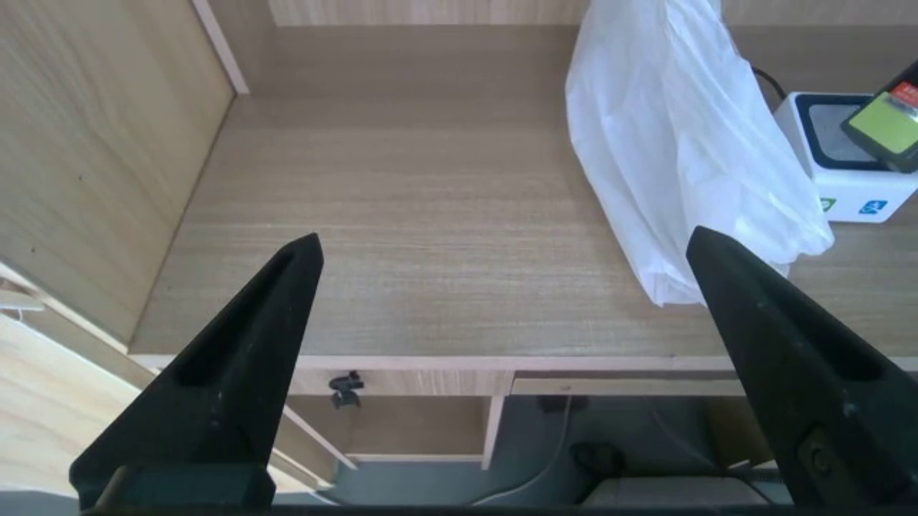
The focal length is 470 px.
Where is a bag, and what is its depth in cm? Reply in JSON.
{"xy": [689, 144], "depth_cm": 33.1}
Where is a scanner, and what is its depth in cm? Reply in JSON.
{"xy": [849, 189], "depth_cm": 40.8}
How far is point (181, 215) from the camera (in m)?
0.428
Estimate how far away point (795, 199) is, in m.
0.293
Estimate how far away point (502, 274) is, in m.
0.398
